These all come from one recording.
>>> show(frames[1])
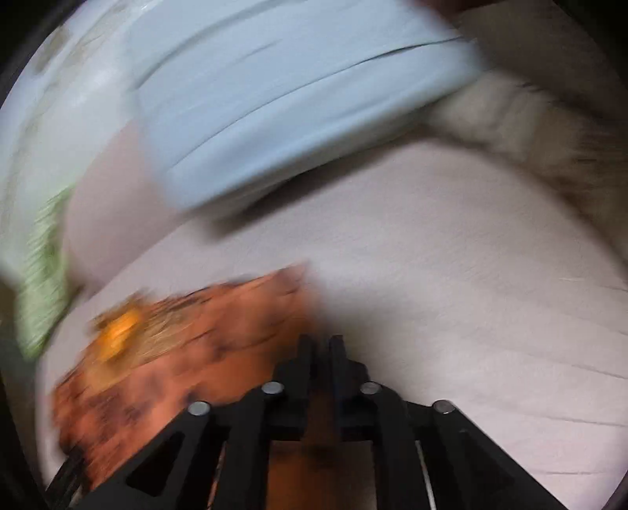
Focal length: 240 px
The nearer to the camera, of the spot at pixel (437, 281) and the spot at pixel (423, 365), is the spot at pixel (423, 365).
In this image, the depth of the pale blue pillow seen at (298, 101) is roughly 15.6 cm.
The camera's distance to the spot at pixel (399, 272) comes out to 18.6 cm.
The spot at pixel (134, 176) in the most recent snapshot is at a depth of 28.6 cm.
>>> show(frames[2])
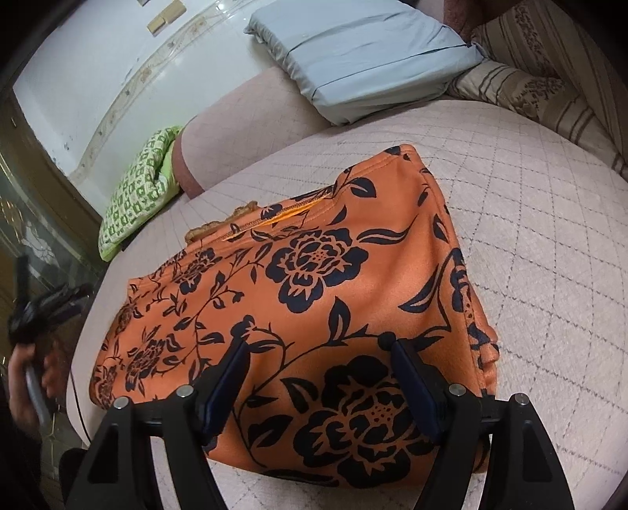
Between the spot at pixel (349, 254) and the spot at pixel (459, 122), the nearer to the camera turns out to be the spot at pixel (349, 254).
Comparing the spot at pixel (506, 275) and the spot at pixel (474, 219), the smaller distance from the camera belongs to the spot at pixel (506, 275).
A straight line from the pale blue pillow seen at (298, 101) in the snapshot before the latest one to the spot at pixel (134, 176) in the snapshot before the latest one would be 31.9 cm long.
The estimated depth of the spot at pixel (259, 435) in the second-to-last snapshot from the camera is 5.7 cm.
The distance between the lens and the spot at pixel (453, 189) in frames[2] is 18.3 cm.
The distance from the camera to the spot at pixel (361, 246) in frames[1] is 21.2 cm.
